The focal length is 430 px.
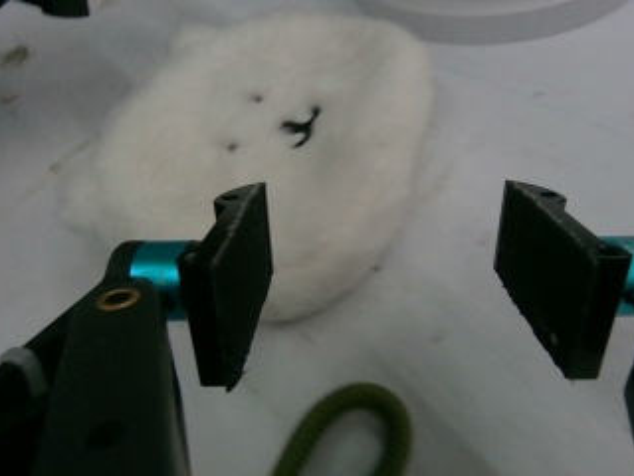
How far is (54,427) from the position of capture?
0.163 ft

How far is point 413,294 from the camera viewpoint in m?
0.142

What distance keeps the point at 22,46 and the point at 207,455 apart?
330 mm

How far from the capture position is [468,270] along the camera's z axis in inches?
5.54

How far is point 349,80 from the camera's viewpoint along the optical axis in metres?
0.171

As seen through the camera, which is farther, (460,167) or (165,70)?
(165,70)

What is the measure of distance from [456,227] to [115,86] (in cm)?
21.8

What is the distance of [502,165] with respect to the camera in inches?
6.33

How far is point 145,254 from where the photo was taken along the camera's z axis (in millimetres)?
85

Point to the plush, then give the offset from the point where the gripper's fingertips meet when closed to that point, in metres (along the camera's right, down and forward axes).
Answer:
(266, 149), offset (-0.037, -0.040, 0.056)

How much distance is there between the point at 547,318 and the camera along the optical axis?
0.265 feet

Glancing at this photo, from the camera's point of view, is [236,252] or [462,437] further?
[462,437]

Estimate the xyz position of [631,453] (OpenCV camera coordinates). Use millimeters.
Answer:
(79, 54, 102)

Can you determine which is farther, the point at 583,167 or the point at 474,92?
the point at 474,92

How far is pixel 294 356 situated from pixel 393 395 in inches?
1.43

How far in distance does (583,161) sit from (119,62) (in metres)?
0.266

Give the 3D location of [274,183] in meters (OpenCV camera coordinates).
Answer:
(-0.015, -0.020, 0.157)

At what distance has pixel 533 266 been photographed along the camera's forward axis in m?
0.085
